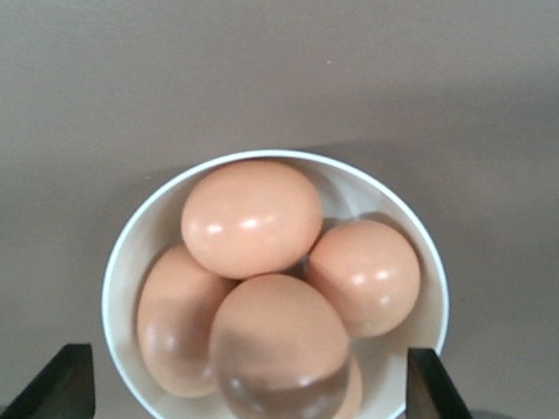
<question>In this picture, how far from the camera is the egg at (277, 352)?
a) 1659 mm
b) 761 mm
c) 349 mm
d) 160 mm</question>
<answer>d)</answer>
<question>Quick sanity check: the white bowl at (130, 285) more than 100 mm out from the camera?
a) No
b) Yes</question>
<answer>b)</answer>
<question>Say which is nearer to the lens: the point at (554, 4) or the point at (47, 345).
a) the point at (47, 345)
b) the point at (554, 4)</question>
<answer>b)</answer>
<question>Checking: how far is the egg at (277, 352) from the white bowl at (130, 285)?
a) 132 mm
b) 34 mm
c) 67 mm</question>
<answer>c)</answer>
<question>The point at (324, 368) is less than 300 mm from camera, true?
a) No
b) Yes</question>
<answer>b)</answer>
